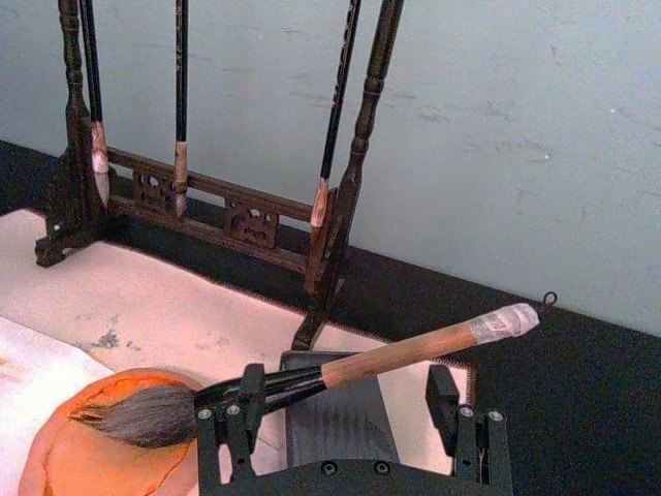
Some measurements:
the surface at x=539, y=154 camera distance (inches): 16
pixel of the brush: x=392, y=354
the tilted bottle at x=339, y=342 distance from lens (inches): not in view
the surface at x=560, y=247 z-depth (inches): 17
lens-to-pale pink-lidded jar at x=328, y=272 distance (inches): can't see any pale pink-lidded jar
